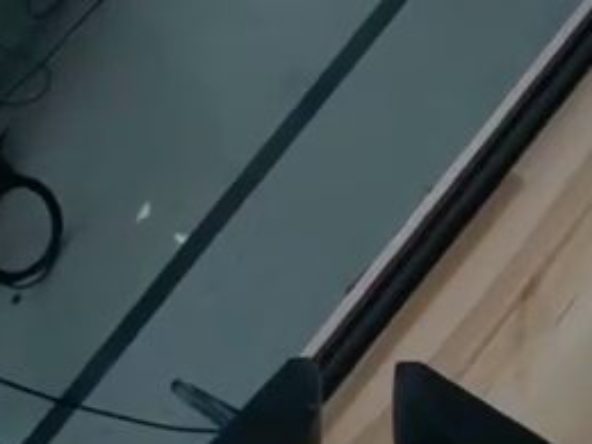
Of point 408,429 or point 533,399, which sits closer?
point 408,429

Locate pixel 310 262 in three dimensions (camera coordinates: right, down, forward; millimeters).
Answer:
(32, 95, 1665)

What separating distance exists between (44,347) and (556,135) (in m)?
1.691

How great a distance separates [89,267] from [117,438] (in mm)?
515

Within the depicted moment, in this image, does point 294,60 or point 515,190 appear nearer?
point 515,190

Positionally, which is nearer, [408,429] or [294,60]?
[408,429]

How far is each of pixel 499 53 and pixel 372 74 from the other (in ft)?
1.035

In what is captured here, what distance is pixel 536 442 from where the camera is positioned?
76 millimetres

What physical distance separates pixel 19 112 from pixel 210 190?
0.975 meters

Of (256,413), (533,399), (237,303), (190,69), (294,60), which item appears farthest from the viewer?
(190,69)

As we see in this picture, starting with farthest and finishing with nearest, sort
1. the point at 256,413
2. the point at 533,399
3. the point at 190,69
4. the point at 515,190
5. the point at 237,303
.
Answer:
1. the point at 190,69
2. the point at 237,303
3. the point at 515,190
4. the point at 533,399
5. the point at 256,413

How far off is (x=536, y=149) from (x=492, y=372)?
16.5cm

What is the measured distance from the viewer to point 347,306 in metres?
0.517

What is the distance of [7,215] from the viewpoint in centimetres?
222.8

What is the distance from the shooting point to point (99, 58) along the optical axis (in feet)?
8.043

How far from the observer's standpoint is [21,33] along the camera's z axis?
2781mm

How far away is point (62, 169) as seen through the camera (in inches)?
88.79

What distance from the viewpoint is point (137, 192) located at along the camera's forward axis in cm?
204.5

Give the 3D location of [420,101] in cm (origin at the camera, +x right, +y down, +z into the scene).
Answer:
(28.9, -28.0, 175.1)

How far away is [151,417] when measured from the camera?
165.3 centimetres

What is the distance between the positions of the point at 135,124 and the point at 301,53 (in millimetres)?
545

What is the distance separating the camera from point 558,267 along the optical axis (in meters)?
0.473

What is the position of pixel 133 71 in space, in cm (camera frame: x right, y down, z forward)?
(-50.9, -46.6, 232.9)
